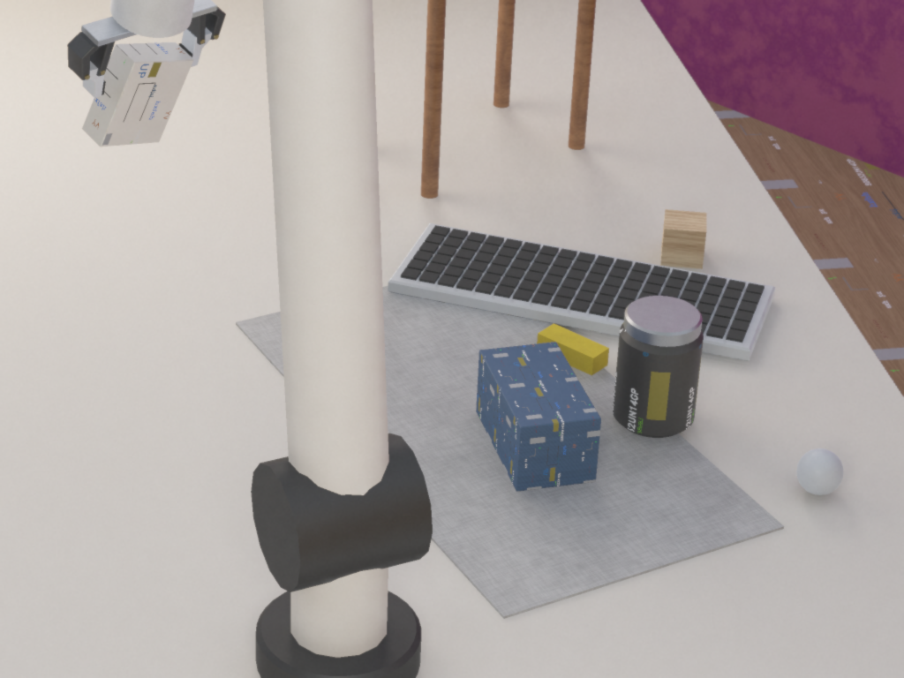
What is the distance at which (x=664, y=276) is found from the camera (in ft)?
7.226

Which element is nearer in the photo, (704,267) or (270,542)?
(270,542)

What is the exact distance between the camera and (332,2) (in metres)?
1.442

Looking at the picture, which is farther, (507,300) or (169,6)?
(507,300)

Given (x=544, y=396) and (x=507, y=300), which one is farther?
(x=507, y=300)

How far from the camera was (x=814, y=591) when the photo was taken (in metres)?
1.802

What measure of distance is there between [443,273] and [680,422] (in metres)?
0.330

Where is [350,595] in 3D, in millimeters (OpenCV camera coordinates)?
(-73, 186, 1626)

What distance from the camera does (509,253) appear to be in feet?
7.306

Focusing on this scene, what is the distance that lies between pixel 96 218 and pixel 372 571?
795 millimetres

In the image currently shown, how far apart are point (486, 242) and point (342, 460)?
706 millimetres

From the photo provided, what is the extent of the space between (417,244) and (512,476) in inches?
15.90

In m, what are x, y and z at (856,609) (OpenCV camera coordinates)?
(0.323, 0.216, 1.784)

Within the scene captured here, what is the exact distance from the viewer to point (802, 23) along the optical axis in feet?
15.043

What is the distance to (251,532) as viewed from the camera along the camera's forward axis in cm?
184.0

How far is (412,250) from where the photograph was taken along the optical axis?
87.85 inches

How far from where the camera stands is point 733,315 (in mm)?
2145
